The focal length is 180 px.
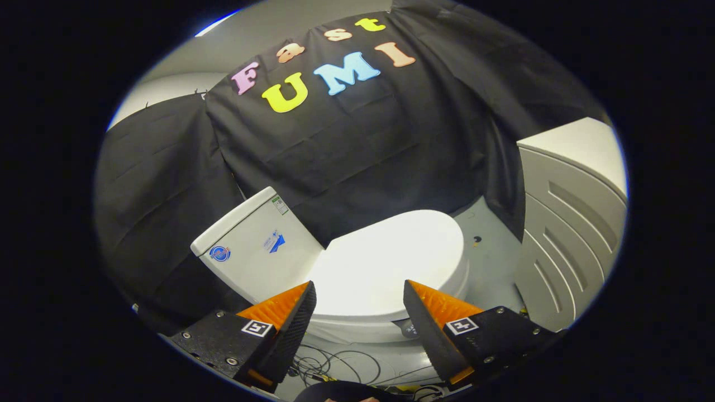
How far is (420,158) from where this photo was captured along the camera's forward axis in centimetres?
97.5

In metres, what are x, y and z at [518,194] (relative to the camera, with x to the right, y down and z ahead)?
(0.817, -0.086, 0.699)

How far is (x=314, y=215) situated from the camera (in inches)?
46.27

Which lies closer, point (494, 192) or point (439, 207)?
point (494, 192)

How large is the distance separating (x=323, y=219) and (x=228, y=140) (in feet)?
3.33

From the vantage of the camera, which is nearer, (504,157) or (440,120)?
(504,157)

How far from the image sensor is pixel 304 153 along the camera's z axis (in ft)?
3.39

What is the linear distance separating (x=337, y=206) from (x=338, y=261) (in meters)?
0.72

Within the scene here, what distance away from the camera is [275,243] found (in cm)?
45.3

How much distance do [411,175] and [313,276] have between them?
0.83 m

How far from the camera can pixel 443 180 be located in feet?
3.31

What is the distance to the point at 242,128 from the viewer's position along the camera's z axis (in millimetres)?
989

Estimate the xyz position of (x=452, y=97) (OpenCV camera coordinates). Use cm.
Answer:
(53.6, -76.1, 80.7)

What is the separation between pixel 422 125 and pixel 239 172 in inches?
48.59

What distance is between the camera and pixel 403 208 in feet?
3.59

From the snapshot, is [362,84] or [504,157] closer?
[504,157]

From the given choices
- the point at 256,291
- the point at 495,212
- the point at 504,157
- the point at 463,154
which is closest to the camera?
the point at 256,291

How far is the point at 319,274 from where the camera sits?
432 millimetres

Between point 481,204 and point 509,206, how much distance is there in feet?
0.69

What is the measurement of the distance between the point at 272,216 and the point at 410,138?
0.84 m

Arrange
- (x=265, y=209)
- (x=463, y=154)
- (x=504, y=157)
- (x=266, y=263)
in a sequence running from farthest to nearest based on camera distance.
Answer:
1. (x=463, y=154)
2. (x=504, y=157)
3. (x=265, y=209)
4. (x=266, y=263)

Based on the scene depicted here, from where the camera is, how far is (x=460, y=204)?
105.7cm

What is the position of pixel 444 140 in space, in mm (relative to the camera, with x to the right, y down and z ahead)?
(474, -454, 925)
